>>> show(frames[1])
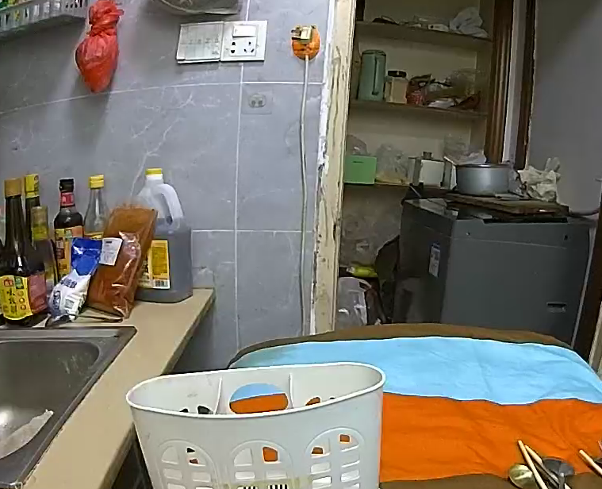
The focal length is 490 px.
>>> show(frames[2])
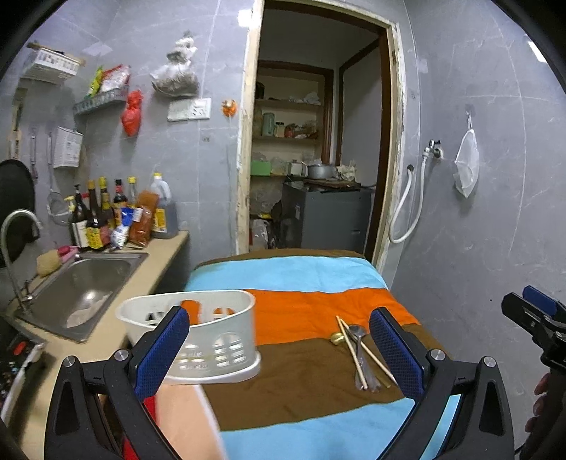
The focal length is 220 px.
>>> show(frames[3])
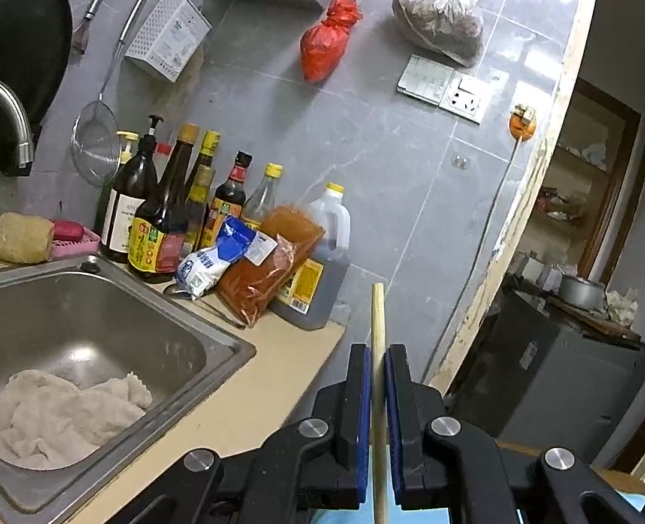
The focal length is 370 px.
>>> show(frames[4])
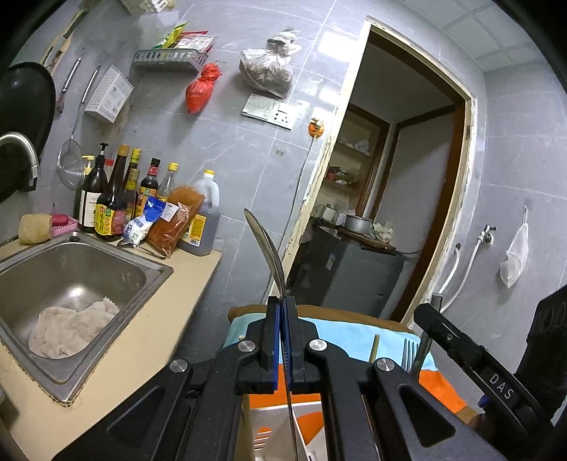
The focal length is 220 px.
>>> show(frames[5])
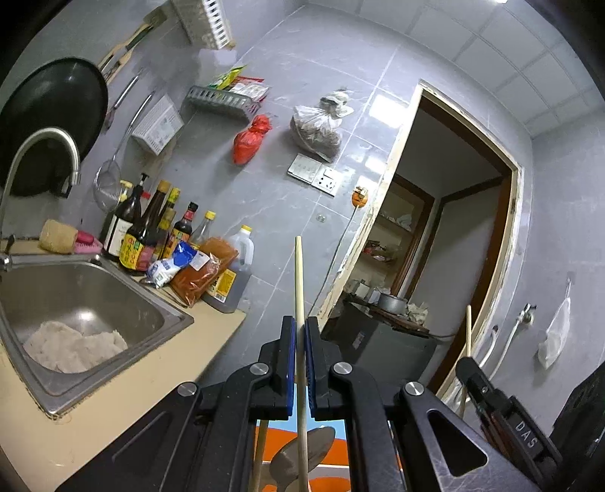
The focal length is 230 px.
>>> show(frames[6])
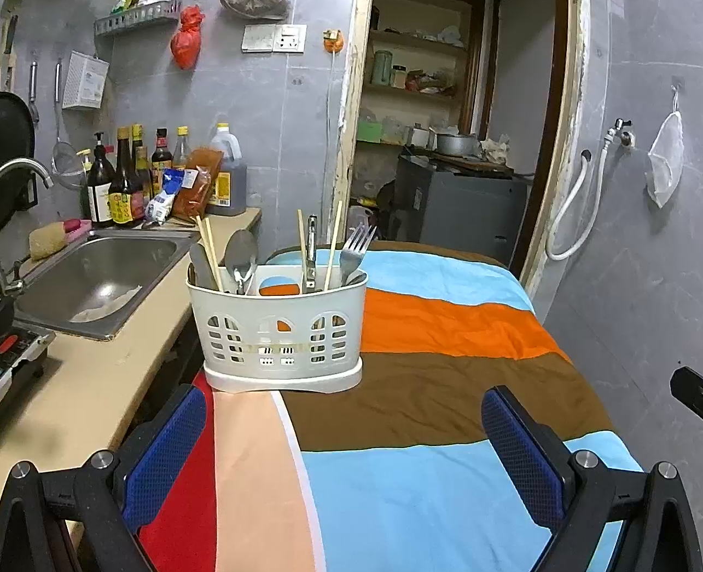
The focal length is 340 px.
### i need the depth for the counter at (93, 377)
about 31.0 cm

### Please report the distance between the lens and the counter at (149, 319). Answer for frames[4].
about 30.1 cm

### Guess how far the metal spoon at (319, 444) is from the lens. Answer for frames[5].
about 10.2 cm

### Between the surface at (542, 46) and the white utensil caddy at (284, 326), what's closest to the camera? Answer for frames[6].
the white utensil caddy at (284, 326)

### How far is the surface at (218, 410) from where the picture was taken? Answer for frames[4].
about 4.7 cm

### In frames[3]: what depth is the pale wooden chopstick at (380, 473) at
about 9.8 cm

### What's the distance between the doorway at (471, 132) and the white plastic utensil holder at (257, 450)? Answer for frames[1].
about 223.8 cm

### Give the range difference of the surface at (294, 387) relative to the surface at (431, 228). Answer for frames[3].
about -19.4 cm

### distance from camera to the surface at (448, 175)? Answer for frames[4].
about 84.0 cm

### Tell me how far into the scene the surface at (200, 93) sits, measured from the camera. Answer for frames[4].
about 50.7 cm

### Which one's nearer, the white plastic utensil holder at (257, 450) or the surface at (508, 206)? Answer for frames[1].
the white plastic utensil holder at (257, 450)

